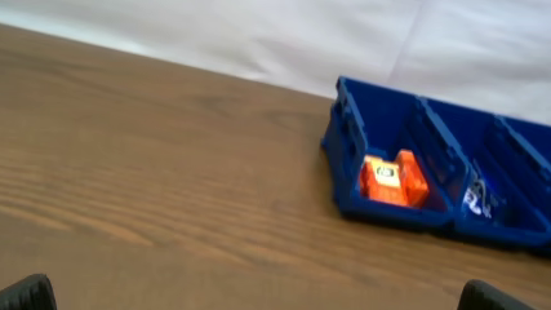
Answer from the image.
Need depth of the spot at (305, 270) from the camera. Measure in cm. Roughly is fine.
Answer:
around 33cm
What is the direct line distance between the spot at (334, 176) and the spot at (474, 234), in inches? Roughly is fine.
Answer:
around 5in
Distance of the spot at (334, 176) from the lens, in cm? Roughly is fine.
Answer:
around 43cm
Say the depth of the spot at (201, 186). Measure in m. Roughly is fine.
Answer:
around 0.38m
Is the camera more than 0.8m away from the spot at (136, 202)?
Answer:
no
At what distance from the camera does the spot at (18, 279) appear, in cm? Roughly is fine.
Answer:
around 26cm
